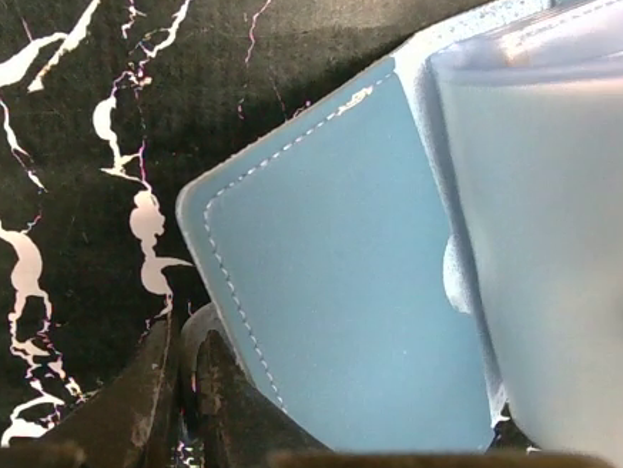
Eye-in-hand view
Operator: please estimate depth for pixel column 493, row 0
1. 5.0 cm
2. 14.4 cm
3. 8.5 cm
4. 24.4 cm
Robot: 2
Operator: From the camera's point of view, is pixel column 42, row 234 or pixel column 143, row 395 farther away?
1. pixel column 143, row 395
2. pixel column 42, row 234
Robot: 2
Operator: From where this photo was taken, how far away is pixel column 160, row 70?
1. 13.6 cm
2. 3.1 cm
3. 1.5 cm
4. 6.5 cm
Robot: 1
Operator: how far away is pixel column 178, row 19 from the camera in this shot
1. 13.2 cm
2. 7.1 cm
Robot: 1
Operator: Tell me how far into the scene pixel column 136, row 217 sits, measured from the camera.
1. 14.8 cm
2. 32.3 cm
Robot: 1
Operator: Estimate the real-world distance between pixel column 178, row 19 and pixel column 136, row 217.
1. 2.0 cm
2. 3.1 cm
3. 4.7 cm
Robot: 3
Operator: Checking: how far is pixel column 304, row 301 from my camera right now?
1. 23.7 cm
2. 12.4 cm
Robot: 2
Operator: I need the actual distance from pixel column 304, row 301 to pixel column 160, row 70, not the on-screen one.
1. 11.3 cm
2. 6.0 cm
Robot: 2
